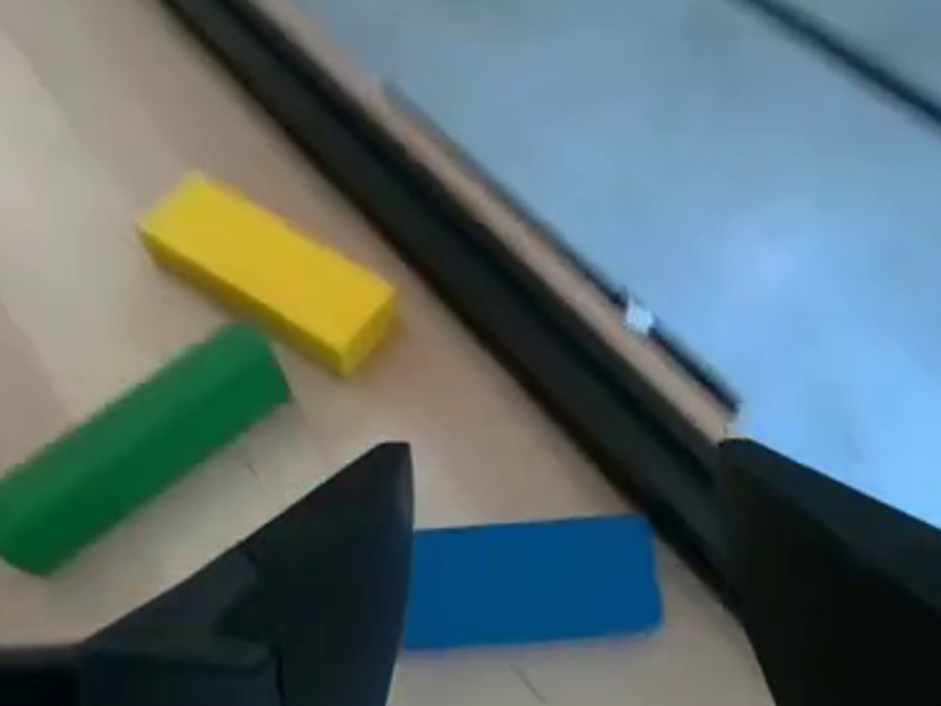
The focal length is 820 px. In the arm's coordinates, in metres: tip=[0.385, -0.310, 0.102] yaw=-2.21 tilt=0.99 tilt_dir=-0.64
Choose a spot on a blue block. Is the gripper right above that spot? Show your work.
Blue block: pixel (524, 584)
Spot straight below the gripper: (535, 688)
Error right in the picture ≈ -0.003 m
Error up in the picture ≈ 0.019 m
Picture right, in the arm's axes = (cos(yaw), sin(yaw)) = (cos(-2.21), sin(-2.21)) = (-0.597, -0.803)
Picture up, in the arm's axes = (-sin(yaw), cos(yaw)) = (0.803, -0.597)
Move = error right * picture right + error up * picture up = -0.003 * (-0.597, -0.803) + 0.019 * (0.803, -0.597) = (0.017, -0.009) m
Goal = tip + move = (0.385, -0.310) + (0.017, -0.009) = (0.402, -0.319) m
Distance to move = sqrt(0.017^2 + (-0.009)^2) = 0.019 m
Lined up (within 0.02 m)? 0.019 < 0.02, so yes
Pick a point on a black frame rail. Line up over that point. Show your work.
Black frame rail: pixel (511, 301)
Spot straight below the gripper: (535, 688)
Error right in the picture ≈ -0.005 m
Error up in the picture ≈ 0.096 m
Picture right, in the arm's axes = (cos(yaw), sin(yaw)) = (cos(-2.21), sin(-2.21)) = (-0.597, -0.803)
Picture up, in the arm's axes = (-sin(yaw), cos(yaw)) = (0.803, -0.597)
Move = error right * picture right + error up * picture up = -0.005 * (-0.597, -0.803) + 0.096 * (0.803, -0.597) = (0.080, -0.053) m
Goal = tip + move = (0.385, -0.310) + (0.080, -0.053) = (0.465, -0.363) m
Distance to move = sqrt(0.080^2 + (-0.053)^2) = 0.096 m
Lined up before moving (within 0.02 m)? 0.096 >= 0.02, so no
